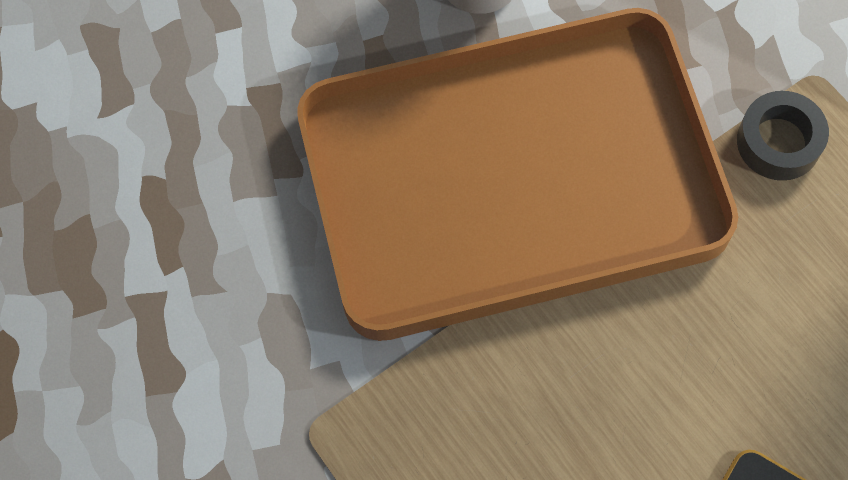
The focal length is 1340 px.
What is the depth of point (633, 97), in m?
0.830
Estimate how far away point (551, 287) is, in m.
0.768
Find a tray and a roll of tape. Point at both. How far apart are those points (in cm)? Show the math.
Tray: at (513, 173), depth ≈ 81.3 cm
Roll of tape: at (794, 114), depth ≈ 81.5 cm
Difference in the image plane ≈ 17.5 cm
Depth difference = 81.5 − 81.3 = 0.2 cm
Total distance = √(difference in the image plane² + depth difference²) = √(17.5² + 0.2²) = 17.5 cm
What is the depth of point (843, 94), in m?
0.833
